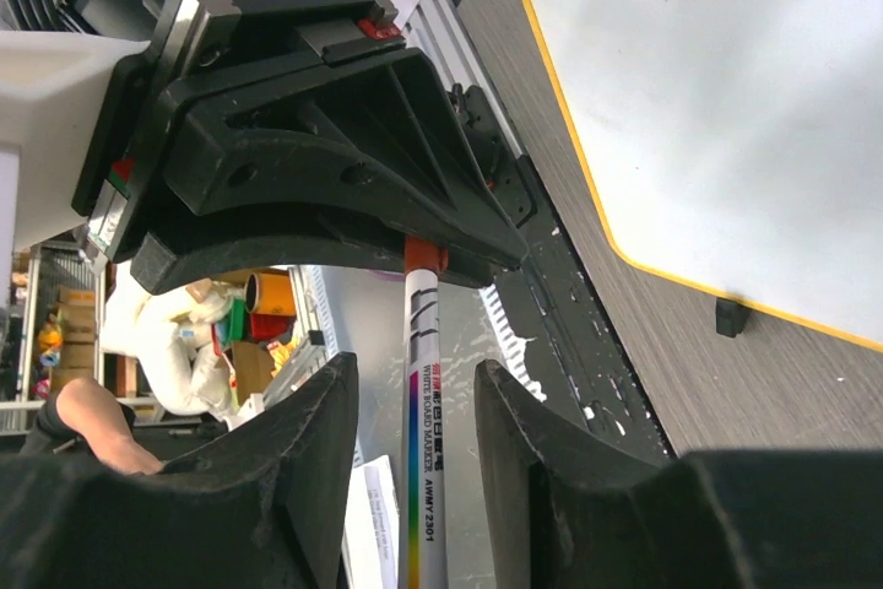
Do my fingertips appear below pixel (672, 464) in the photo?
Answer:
No.
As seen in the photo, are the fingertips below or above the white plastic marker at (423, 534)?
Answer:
The fingertips appear above the white plastic marker at (423, 534) in the photo.
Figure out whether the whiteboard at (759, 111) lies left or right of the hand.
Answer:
Pretty sure it's right.
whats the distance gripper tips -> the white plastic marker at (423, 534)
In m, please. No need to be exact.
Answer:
roughly 0.05 m
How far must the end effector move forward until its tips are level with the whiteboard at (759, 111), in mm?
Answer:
I'd say 150 mm.
